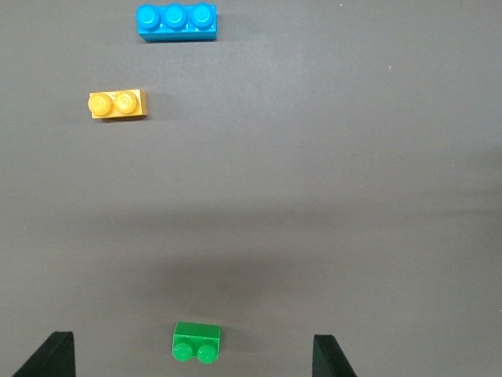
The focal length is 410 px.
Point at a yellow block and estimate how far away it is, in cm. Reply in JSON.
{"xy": [108, 103], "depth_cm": 49.9}
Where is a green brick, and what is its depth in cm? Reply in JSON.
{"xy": [195, 340], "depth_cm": 54.1}
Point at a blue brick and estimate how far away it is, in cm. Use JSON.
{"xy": [174, 22], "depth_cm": 47.2}
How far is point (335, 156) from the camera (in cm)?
54.3
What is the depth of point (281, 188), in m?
0.551
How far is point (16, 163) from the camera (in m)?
0.547
